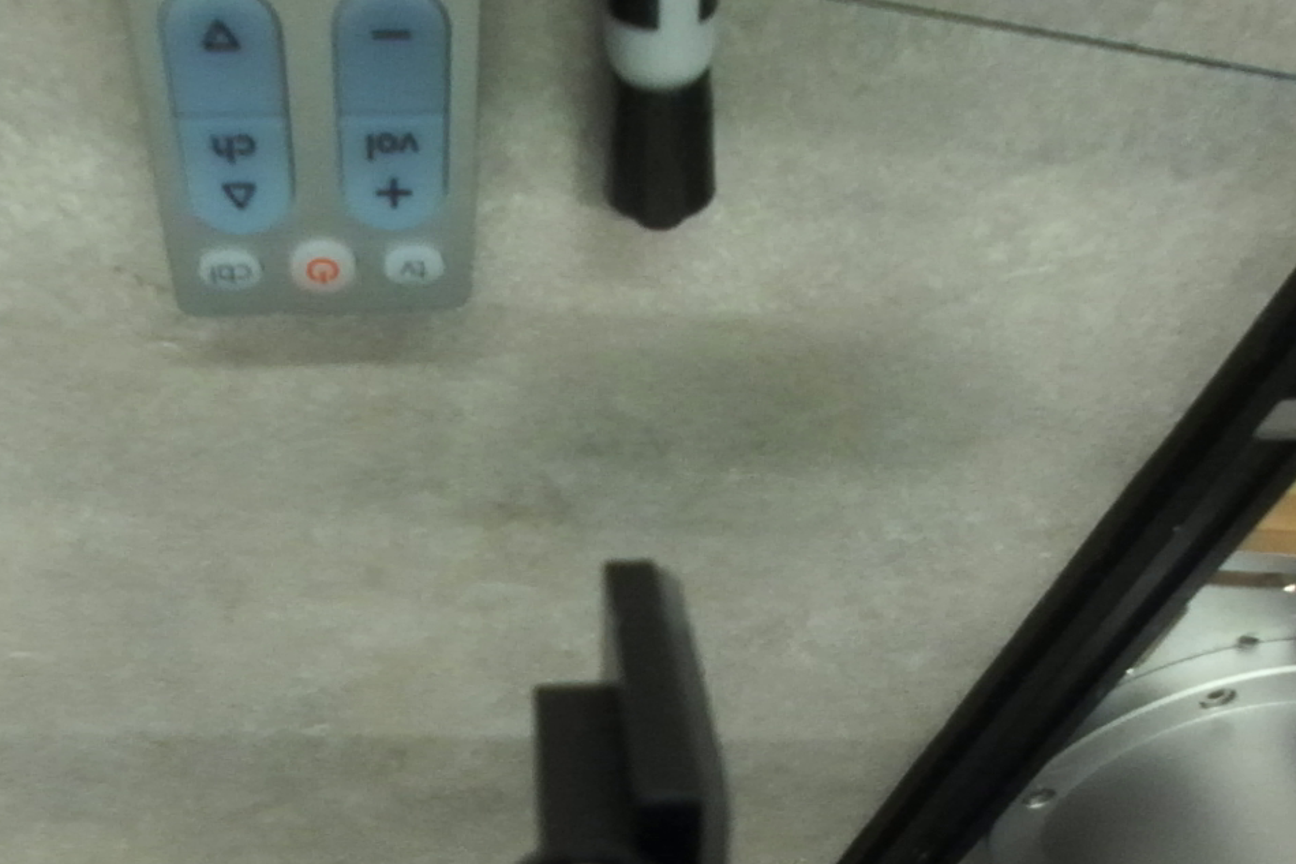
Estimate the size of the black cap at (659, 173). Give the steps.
Real size: about 2.2 cm
Edges: (657, 92), (662, 228)
Size in the image = sqrt((662 - 657)^2 + (228 - 92)^2) = 136 px
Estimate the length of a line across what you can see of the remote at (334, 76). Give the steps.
Real size: about 4.6 cm
Edges: (138, 76), (475, 76)
Size in the image = 475 - 138 = 337 px
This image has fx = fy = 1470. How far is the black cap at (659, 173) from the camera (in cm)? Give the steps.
Distance = focal length * real size / size in the image = 1470 * 2.2 / 136 = 23.8 cm
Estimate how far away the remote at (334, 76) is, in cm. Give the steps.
Distance = focal length * real size / size in the image = 1470 * 4.6 / 337 = 20.1 cm
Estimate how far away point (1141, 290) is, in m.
0.281
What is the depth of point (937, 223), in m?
0.262
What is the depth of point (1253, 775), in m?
0.380
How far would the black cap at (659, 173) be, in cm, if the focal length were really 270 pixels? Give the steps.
Distance = focal length * real size / size in the image = 270 * 2.2 / 136 = 4.4 cm
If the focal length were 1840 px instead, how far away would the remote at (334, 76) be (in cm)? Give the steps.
Distance = focal length * real size / size in the image = 1840 * 4.6 / 337 = 25.1 cm
